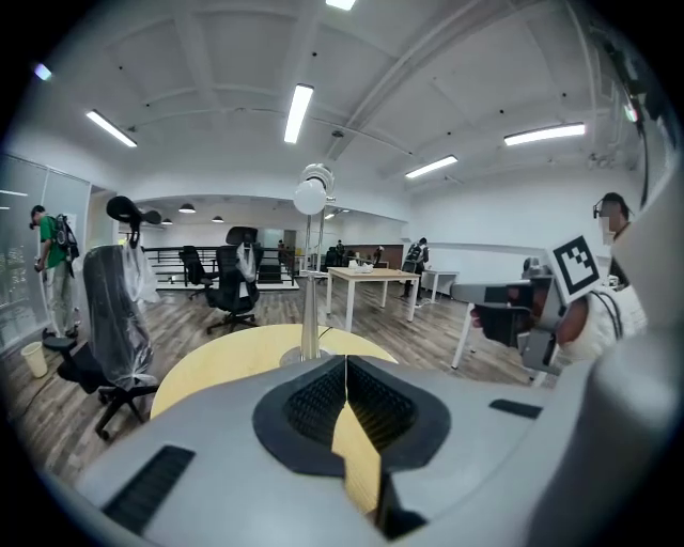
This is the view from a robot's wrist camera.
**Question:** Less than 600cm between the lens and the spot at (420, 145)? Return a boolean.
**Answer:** true

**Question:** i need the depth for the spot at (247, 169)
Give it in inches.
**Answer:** Somewhere near 113.2in.

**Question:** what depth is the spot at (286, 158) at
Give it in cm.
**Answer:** It's 317.1cm away.

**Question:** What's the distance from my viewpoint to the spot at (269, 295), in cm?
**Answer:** It's 321.2cm away.

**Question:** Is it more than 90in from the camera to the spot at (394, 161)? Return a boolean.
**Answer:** true

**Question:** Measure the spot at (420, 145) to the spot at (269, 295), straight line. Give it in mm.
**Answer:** The distance is about 4555mm.

